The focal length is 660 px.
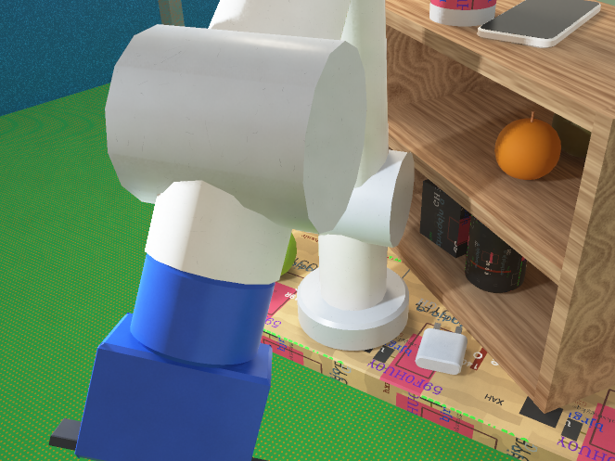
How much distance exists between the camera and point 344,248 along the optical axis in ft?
2.043

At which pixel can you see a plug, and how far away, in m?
[442, 350], 0.635 m

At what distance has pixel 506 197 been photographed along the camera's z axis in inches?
24.23

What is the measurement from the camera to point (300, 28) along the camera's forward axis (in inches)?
12.76

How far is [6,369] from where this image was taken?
189.9 cm

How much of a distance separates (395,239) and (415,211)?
0.832 feet

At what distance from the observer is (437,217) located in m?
0.771

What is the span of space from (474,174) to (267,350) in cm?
36.8

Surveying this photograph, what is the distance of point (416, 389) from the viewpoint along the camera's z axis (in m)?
0.616

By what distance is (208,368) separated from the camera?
319 millimetres

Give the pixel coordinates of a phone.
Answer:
(539,21)

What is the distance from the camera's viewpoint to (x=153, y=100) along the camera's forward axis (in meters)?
0.295

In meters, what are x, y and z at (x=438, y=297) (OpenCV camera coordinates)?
(0.145, 0.074, 0.724)

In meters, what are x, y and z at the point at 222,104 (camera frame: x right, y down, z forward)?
(-0.036, -0.054, 0.284)

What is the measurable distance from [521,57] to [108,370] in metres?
0.410

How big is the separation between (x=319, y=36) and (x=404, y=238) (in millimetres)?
495
